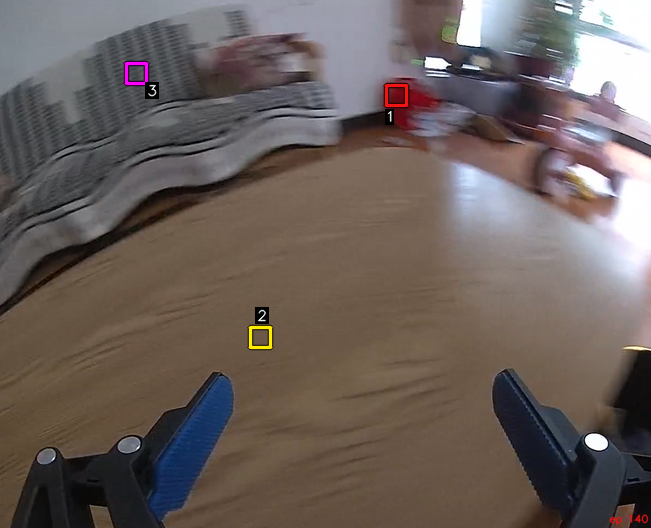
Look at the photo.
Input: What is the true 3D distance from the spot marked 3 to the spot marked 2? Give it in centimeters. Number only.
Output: 141
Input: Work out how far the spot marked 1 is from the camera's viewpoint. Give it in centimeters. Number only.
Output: 204
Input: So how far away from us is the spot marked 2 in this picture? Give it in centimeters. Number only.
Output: 28
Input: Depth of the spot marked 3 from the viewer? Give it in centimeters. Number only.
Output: 109
